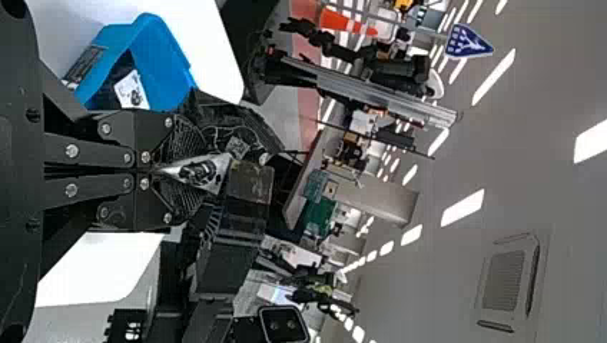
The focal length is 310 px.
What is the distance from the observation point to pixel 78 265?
519mm

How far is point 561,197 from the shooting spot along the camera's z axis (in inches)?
96.55

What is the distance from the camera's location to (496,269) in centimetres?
293.5

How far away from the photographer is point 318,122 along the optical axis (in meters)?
6.269

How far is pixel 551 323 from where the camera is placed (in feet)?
6.742

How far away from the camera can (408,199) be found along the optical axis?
6.507 meters

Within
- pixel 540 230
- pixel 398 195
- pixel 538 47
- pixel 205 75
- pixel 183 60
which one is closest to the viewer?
pixel 183 60

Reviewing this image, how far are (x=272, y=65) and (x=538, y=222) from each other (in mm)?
2541

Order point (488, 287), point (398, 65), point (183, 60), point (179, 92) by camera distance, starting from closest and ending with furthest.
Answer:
1. point (183, 60)
2. point (179, 92)
3. point (398, 65)
4. point (488, 287)

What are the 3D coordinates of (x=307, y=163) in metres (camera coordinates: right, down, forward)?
(0.027, -0.054, 2.520)

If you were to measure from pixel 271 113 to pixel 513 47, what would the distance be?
4.031 metres

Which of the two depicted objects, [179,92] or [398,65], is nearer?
[179,92]

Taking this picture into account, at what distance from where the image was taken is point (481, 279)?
309.2cm

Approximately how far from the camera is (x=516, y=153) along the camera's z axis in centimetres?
345.4

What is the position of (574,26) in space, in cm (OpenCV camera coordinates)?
(289.2, -154.2, 328.3)

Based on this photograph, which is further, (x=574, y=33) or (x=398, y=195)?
(x=398, y=195)

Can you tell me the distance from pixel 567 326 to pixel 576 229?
671 millimetres

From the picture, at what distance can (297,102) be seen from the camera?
447.6 centimetres

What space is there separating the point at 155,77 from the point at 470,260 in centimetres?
389.1

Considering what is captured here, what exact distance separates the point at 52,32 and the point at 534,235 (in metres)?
3.210

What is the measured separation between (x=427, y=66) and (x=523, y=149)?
2.391m

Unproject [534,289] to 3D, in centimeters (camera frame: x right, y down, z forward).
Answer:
(174.8, 90.5, 232.2)

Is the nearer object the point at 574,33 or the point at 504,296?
the point at 504,296
